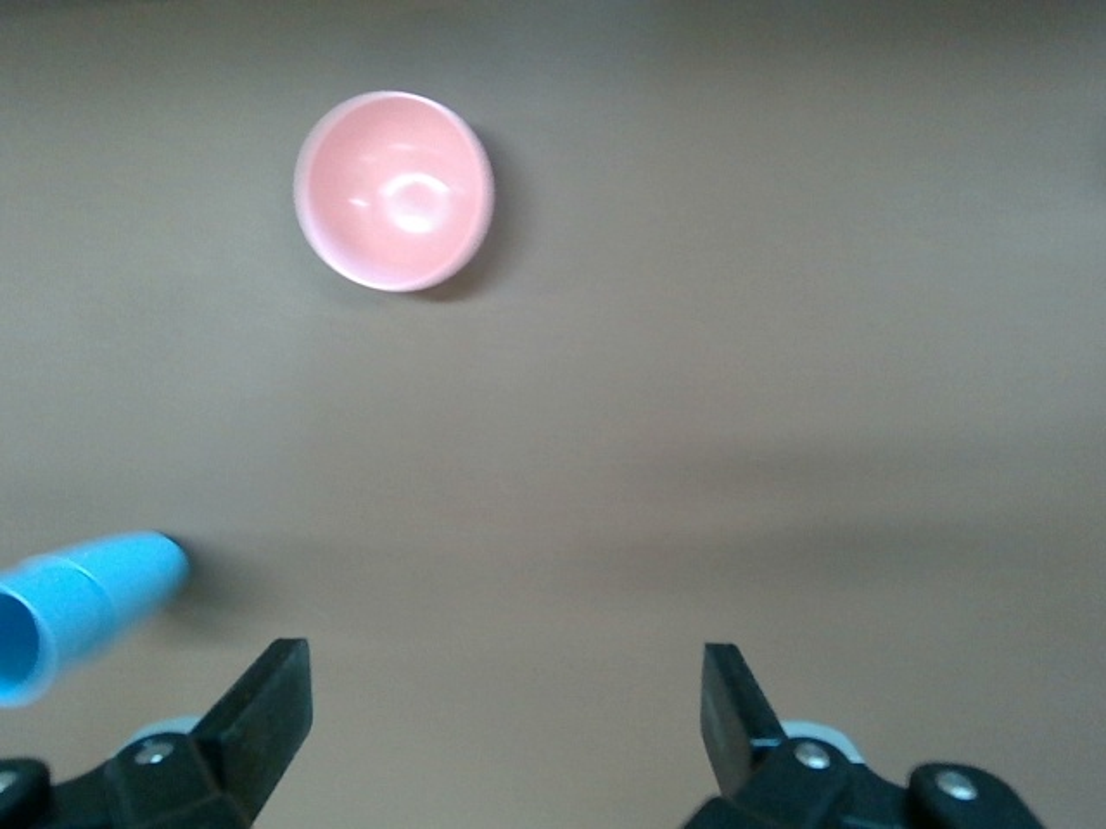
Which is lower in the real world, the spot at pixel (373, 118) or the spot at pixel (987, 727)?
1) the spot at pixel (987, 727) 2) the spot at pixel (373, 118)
1
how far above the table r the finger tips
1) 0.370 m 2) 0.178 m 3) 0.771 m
1
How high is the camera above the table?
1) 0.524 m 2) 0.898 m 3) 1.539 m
1
